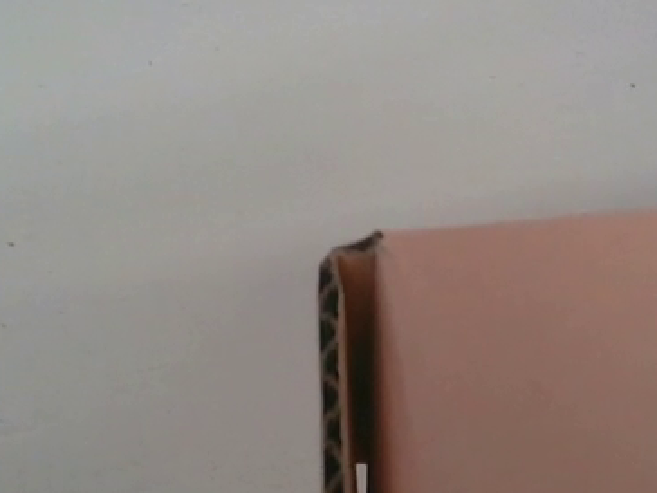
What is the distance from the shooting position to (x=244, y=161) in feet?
0.621

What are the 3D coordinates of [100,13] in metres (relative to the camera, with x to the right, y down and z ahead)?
(-0.068, -0.069, 0.220)

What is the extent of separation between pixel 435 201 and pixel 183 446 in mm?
90

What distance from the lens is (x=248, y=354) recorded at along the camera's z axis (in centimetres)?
15.5

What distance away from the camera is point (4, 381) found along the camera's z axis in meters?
0.147

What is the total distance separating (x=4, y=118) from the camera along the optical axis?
0.630 ft

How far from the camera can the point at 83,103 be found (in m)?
0.198

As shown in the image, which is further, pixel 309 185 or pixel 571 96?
pixel 571 96

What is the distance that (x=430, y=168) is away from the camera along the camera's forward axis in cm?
19.3

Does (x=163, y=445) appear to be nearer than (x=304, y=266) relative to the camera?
Yes

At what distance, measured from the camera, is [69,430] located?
14.2 centimetres

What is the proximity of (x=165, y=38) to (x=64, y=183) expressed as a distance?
60mm

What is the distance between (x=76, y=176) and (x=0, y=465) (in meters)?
0.076

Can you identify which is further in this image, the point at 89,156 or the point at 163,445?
the point at 89,156

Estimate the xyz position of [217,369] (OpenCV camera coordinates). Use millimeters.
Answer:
(-24, 27, 152)

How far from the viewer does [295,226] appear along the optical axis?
177 millimetres

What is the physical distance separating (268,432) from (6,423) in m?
0.053

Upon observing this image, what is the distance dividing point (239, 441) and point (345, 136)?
92mm

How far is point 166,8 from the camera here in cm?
22.4

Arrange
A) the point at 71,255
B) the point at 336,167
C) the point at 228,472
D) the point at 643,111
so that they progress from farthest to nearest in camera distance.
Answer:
1. the point at 643,111
2. the point at 336,167
3. the point at 71,255
4. the point at 228,472

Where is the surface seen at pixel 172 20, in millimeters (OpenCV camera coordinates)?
(-47, -67, 221)

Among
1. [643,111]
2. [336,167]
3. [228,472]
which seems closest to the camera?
[228,472]
